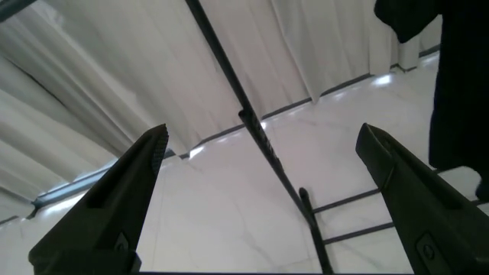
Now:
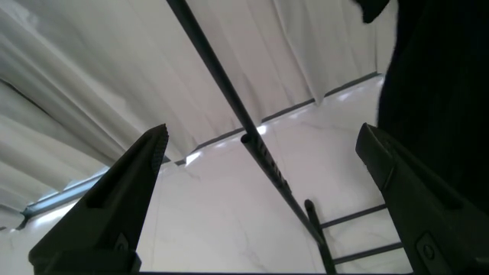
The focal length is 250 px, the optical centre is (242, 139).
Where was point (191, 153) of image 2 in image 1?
[194, 148]
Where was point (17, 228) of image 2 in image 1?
[27, 217]
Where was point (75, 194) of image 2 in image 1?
[83, 185]
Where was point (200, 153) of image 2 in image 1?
[203, 147]
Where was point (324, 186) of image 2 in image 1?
[318, 176]
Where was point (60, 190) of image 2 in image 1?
[70, 181]
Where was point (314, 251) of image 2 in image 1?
[306, 235]
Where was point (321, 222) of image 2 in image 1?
[313, 207]
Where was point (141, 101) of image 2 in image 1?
[150, 96]
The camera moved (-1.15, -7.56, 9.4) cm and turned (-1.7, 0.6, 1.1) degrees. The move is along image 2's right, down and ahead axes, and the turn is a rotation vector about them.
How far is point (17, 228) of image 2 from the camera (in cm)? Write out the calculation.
In image 1: (27, 217)
Lens distortion: small
Corrected for the turn = (27, 217) rotated by (1.7, -0.6, -1.1) degrees = (26, 214)
Shift in y = 214 - 228 = -14 px
Pixels from centre = 214 - 139 = 75 px
Depth = (focal length * move down - pixels from centre * move ahead) / shift = (250 * (-7.56) - 75 * 9.4) / (-14) = (-1890 - 705) / (-14) = -2595 / (-14) = 185.4 cm
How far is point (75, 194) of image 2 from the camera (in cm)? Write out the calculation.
In image 1: (83, 185)
Lens distortion: small
Corrected for the turn = (83, 185) rotated by (1.7, -0.6, -1.1) degrees = (81, 181)
Shift in y = 181 - 194 = -13 px
Pixels from centre = 181 - 139 = 42 px
Depth = (focal length * move down - pixels from centre * move ahead) / shift = (250 * (-7.56) - 42 * 9.4) / (-13) = (-1890 - 394.8) / (-13) = -2284.8 / (-13) = 175.8 cm
